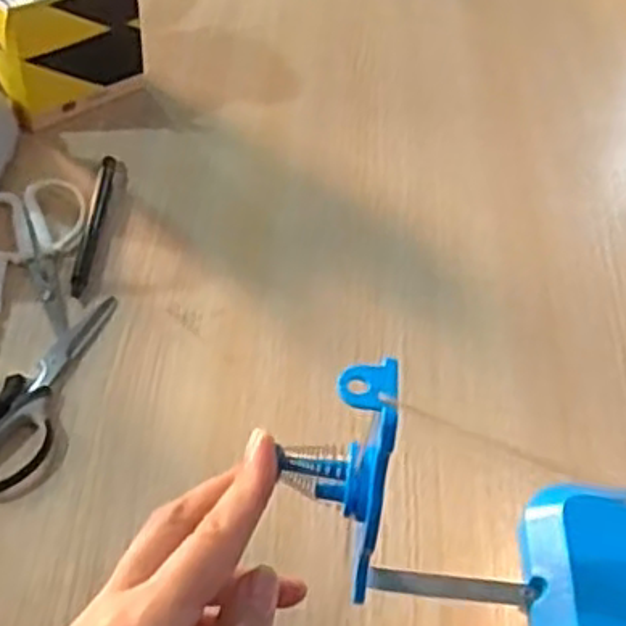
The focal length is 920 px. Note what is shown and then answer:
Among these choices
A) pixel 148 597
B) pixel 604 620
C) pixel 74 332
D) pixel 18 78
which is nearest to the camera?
pixel 148 597

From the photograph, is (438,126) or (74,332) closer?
(74,332)

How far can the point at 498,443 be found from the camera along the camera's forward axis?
50.0 centimetres

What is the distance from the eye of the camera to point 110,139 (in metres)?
0.67

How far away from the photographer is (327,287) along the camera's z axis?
1.868ft

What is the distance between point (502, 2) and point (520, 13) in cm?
2.3

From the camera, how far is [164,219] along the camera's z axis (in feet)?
2.01

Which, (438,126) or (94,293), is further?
(438,126)

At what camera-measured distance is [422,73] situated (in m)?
0.75

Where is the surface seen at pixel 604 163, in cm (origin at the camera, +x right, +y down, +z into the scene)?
(20.3, -10.5, 67.6)

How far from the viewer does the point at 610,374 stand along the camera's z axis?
53.6 centimetres

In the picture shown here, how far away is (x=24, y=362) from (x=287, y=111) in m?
0.31

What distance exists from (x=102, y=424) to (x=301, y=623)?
15.3cm

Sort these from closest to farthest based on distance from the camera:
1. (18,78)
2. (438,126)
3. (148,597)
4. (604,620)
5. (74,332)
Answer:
(148,597) → (604,620) → (74,332) → (18,78) → (438,126)

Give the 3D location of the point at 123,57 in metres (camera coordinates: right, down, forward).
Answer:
(-0.144, -0.194, 0.691)

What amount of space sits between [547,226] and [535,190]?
0.04m

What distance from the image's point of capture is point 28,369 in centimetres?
50.1

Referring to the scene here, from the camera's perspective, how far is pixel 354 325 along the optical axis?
0.55 meters

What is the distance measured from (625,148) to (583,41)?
0.15 m

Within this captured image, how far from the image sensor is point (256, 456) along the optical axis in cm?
32.4

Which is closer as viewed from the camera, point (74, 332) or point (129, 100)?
point (74, 332)

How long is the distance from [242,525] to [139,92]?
1.568 feet

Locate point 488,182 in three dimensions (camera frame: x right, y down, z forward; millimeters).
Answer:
(121, -91, 660)
